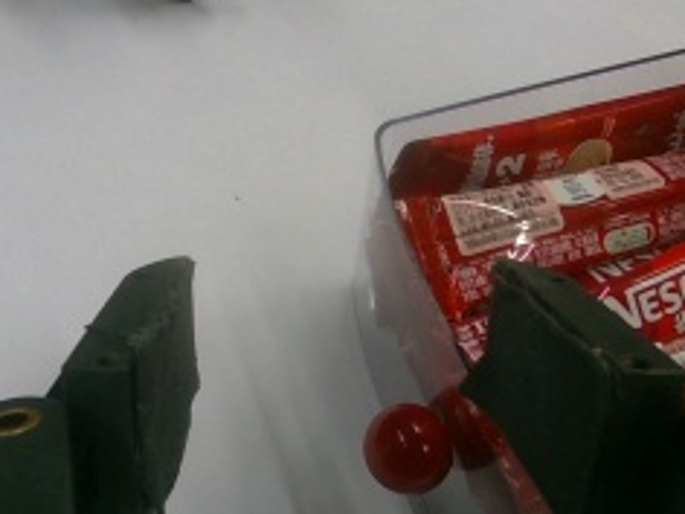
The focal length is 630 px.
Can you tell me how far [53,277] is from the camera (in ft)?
0.53

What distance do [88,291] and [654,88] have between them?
0.15m

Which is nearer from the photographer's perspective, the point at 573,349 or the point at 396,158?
the point at 573,349

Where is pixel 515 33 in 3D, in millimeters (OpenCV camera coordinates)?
(81, -106, 308)

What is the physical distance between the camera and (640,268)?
5.32 inches

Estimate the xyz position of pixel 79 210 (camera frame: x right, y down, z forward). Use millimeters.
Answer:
(-76, -13, 177)

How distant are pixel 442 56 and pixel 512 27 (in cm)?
5.5

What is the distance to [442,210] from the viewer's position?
13.8 centimetres

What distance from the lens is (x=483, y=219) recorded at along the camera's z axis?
13.9cm

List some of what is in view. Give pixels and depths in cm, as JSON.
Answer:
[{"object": "small round red knob", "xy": [407, 445], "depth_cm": 12.0}]

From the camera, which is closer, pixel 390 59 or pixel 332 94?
pixel 332 94

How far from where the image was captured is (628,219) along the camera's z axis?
146mm

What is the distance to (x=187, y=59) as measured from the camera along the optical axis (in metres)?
0.23

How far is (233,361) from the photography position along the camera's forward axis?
161mm

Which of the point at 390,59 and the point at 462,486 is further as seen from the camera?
the point at 390,59

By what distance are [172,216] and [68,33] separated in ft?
0.31

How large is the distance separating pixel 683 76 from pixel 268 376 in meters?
0.13

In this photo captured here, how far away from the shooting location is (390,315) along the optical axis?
0.490ft
